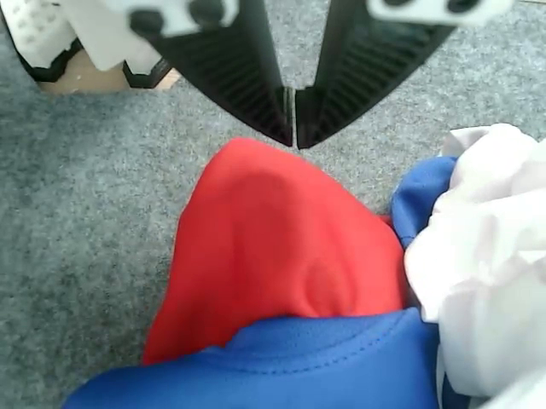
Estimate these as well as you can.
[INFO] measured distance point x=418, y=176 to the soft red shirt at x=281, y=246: 7.9 cm
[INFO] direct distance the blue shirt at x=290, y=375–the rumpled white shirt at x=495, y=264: 6.8 cm
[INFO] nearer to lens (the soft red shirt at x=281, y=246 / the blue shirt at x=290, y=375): The blue shirt
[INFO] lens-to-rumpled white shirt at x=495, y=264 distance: 11.4 cm
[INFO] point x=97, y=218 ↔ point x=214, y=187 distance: 8.7 cm
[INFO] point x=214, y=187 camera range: 14.1 cm
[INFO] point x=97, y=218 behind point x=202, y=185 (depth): 5.1 cm
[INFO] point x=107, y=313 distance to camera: 18.0 cm
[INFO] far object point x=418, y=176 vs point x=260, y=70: Point x=418, y=176
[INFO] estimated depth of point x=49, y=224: 19.2 cm
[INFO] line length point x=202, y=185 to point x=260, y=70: 6.0 cm
